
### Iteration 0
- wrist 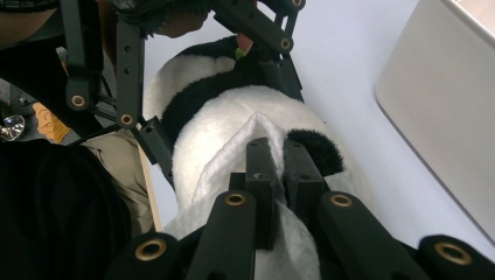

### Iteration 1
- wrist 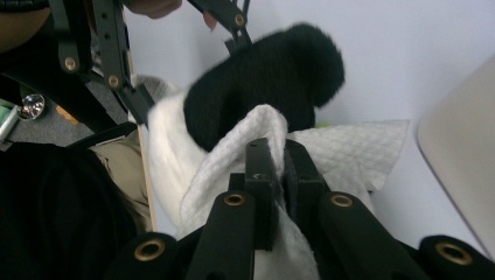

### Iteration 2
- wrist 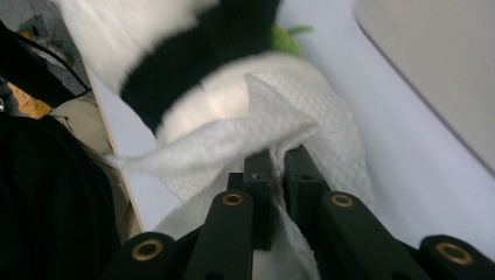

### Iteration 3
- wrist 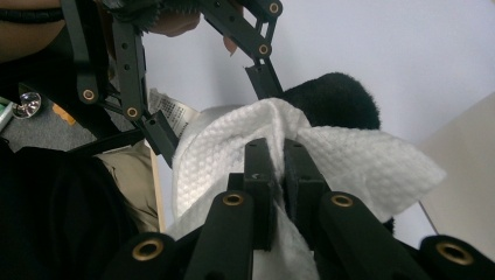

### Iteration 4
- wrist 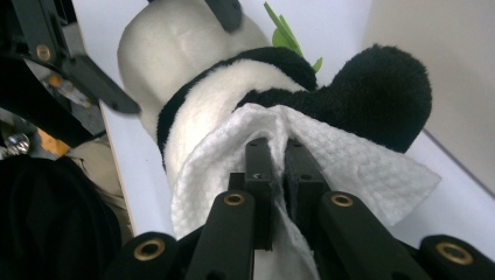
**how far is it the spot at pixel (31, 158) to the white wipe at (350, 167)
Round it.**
Around 48 centimetres.

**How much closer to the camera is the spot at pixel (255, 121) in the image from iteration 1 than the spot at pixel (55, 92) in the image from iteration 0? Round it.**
36 centimetres.

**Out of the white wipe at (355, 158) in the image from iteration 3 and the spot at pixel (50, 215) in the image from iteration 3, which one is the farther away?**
The spot at pixel (50, 215) in the image from iteration 3.

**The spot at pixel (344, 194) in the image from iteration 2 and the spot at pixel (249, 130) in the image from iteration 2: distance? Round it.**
Around 5 centimetres.

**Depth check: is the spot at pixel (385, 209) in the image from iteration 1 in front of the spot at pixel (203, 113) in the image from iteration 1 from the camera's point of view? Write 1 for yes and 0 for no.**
0

